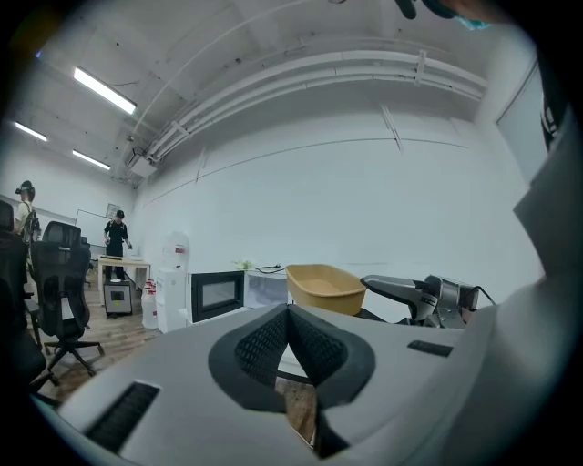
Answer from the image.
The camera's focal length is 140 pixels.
Question: the depth at pixel column 393, row 264?
Answer: 3.0 ft from the camera.

Question: the depth at pixel column 250, row 124?
Answer: 5.9 ft from the camera.

Question: the depth at pixel column 190, row 167?
Answer: 7.0 ft from the camera.

Question: the depth at pixel column 359, row 223?
Answer: 3.5 ft from the camera.

Question: the depth at pixel column 170, row 180?
Answer: 7.8 ft from the camera.

Question: the depth at pixel column 332, row 178?
Answer: 3.9 ft from the camera.

